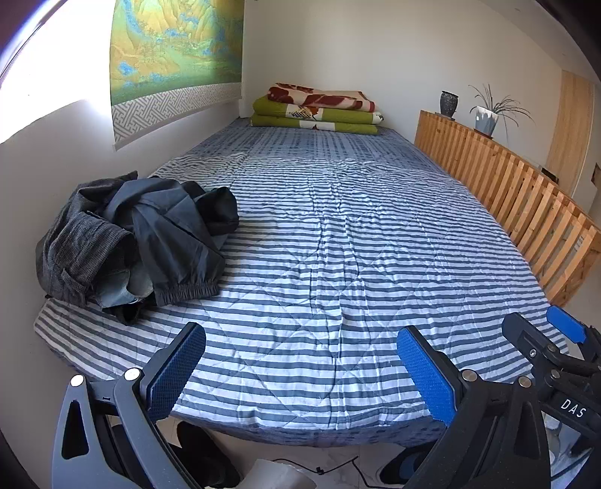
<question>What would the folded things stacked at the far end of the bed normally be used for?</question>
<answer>They look like folded blankets or quilts, which are used to keep warm while sleeping.</answer>
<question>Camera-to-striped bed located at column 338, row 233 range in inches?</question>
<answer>22.2</answer>
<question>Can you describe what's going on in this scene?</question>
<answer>A robot with dark grippers and blue pads is facing a large bed in a white-walled room. A heap of dark clothes lies on the left of the bed, and folded bedding is stacked at the far end. A picture hangs on the left wall, and a slatted wooden partition with a plant and a vase on top stands on the right.</answer>
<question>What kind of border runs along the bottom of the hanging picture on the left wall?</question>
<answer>It has a pale band with a grey geometric, lattice-like pattern.</answer>
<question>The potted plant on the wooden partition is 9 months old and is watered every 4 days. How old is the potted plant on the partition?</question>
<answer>9 months old</answer>
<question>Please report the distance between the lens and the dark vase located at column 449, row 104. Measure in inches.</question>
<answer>41.8</answer>
